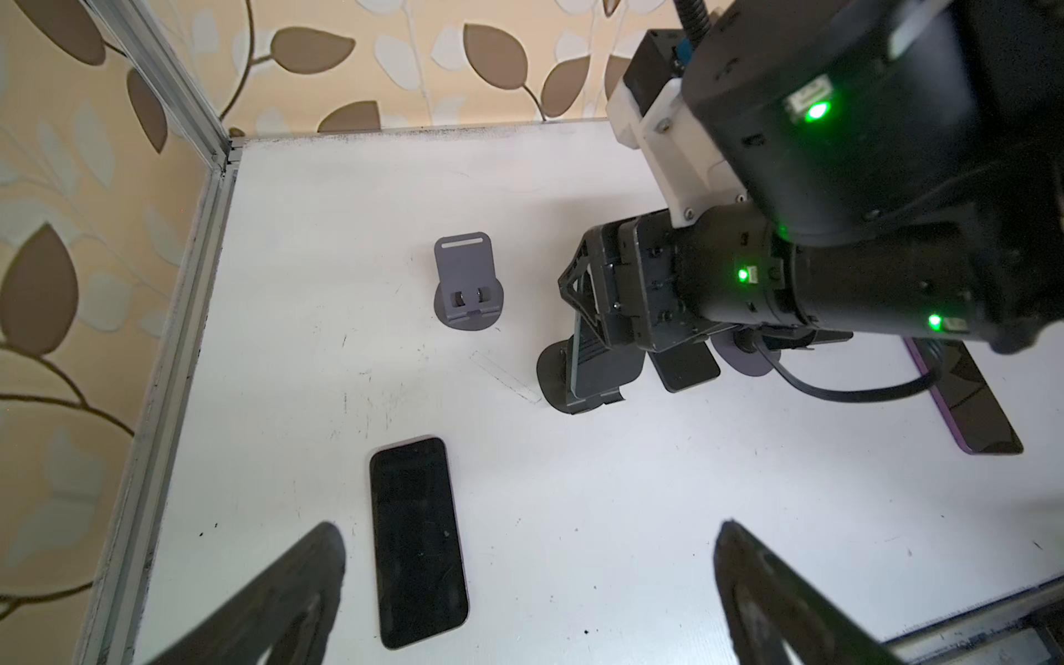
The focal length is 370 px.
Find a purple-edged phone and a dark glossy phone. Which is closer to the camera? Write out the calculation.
Purple-edged phone: at (970, 414), depth ≈ 42.9 cm
Dark glossy phone: at (423, 599), depth ≈ 30.6 cm
Compare the depths: 30.6 < 42.9
Closer to the camera: dark glossy phone
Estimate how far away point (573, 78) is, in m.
0.612
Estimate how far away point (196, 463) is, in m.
0.343
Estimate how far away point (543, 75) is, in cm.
59.8
